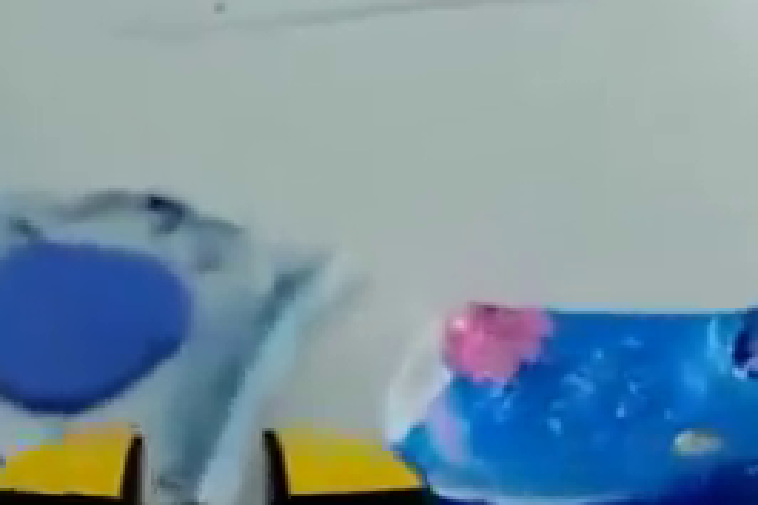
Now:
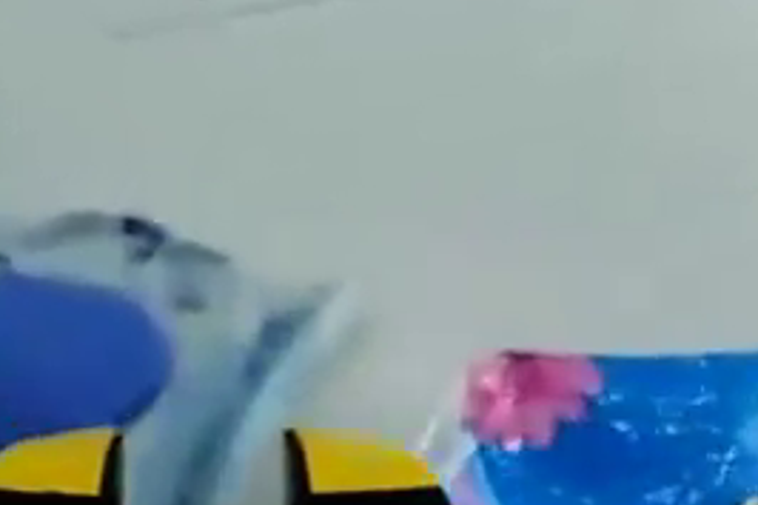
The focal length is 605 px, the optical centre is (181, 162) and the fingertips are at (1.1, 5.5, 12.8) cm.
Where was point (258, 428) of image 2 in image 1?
[269, 365]
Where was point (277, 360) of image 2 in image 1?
[286, 310]
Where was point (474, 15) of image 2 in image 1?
[467, 35]
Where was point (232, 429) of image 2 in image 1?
[246, 367]
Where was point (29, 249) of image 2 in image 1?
[60, 221]
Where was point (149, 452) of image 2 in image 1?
[173, 392]
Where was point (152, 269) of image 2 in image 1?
[175, 238]
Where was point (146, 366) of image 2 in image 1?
[167, 319]
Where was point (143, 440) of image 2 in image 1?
[166, 385]
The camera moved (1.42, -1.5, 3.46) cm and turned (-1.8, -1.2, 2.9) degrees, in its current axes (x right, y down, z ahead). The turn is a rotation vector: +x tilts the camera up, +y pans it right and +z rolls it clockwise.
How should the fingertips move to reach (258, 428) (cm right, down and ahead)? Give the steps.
In image 1: (269, 365)
Lens distortion: too large to triangulate
Depth by eye ≈ 13.9 cm
Right of the camera ≈ 1.9 cm
Down from the camera ≈ 6.6 cm
Offset = (right, down, depth) − fingertips = (1.9, 6.6, 13.9) − (1.1, 5.5, 12.8) = (0.8, 1.1, 1.1) cm
Between the fingers? maybe
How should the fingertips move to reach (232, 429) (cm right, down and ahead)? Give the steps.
In image 1: (246, 367)
Lens distortion: too large to triangulate
Depth by eye ≈ 14.0 cm
Right of the camera ≈ 1.3 cm
Down from the camera ≈ 6.7 cm
Offset = (right, down, depth) − fingertips = (1.3, 6.7, 14.0) − (1.1, 5.5, 12.8) = (0.2, 1.2, 1.2) cm
Between the fingers? maybe
